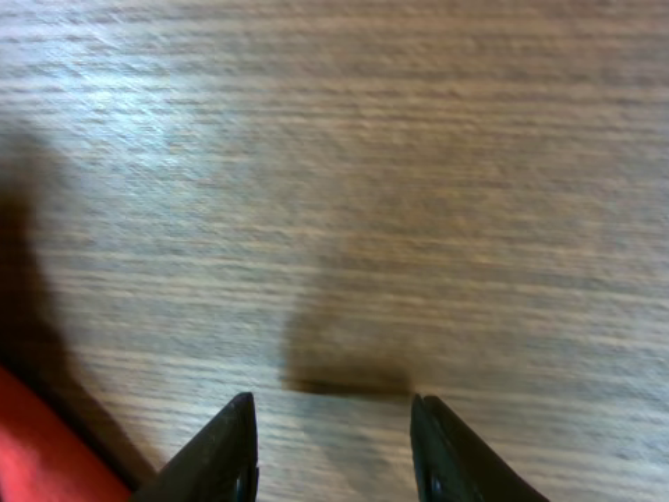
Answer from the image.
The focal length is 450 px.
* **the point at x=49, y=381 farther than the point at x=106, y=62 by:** 2.2 centimetres.
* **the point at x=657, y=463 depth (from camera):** 9.5 centimetres.
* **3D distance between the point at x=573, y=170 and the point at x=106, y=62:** 10.0 centimetres.
